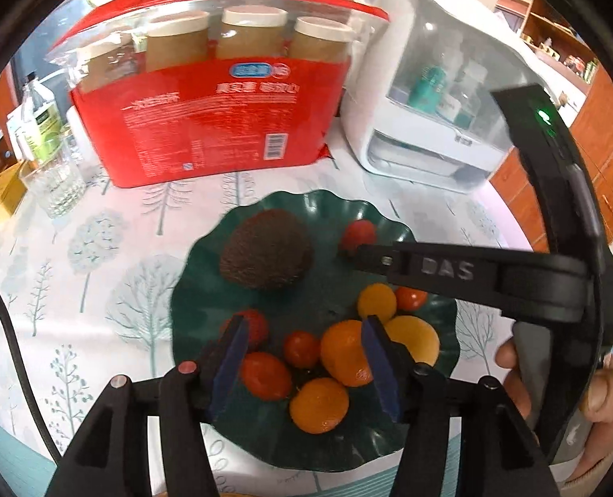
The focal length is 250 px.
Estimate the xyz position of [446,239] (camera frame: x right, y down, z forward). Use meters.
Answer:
(0.183, -0.014, 0.285)

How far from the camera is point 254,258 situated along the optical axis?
0.165m

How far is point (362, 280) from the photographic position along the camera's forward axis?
218 millimetres

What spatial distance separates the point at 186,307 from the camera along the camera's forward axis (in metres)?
0.163

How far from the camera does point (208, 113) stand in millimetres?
194

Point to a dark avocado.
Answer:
[265,250]

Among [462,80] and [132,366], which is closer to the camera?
[132,366]

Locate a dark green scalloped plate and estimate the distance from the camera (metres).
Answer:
(199,267), 0.182 metres

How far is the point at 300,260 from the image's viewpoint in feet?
0.570

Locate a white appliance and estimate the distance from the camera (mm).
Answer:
[430, 120], 228 mm

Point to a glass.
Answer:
(57,184)

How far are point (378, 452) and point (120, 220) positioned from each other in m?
0.325

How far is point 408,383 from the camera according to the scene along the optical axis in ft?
0.231

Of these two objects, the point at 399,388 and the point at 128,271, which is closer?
the point at 399,388

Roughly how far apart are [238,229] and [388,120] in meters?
0.204

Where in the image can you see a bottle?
[38, 120]

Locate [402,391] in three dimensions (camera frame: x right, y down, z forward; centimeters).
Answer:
(3.2, 4.7, 6.7)

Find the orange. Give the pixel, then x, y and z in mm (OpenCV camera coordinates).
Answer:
[343,357], at (23, 68, 143)

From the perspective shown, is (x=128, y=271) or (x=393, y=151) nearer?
(x=128, y=271)

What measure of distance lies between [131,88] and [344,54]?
0.196 meters

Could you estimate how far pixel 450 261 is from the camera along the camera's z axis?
75mm

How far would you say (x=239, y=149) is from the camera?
24.9 centimetres

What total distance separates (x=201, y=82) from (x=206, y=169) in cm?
11.4
